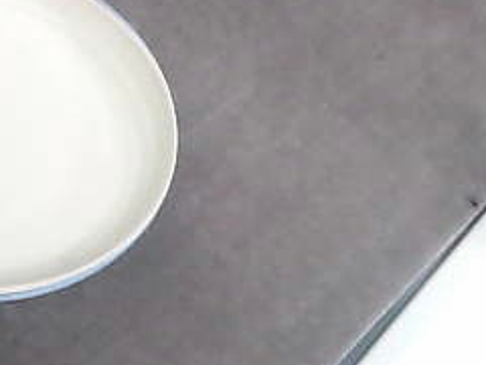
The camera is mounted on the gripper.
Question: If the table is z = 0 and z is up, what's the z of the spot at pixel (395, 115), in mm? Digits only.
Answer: 0

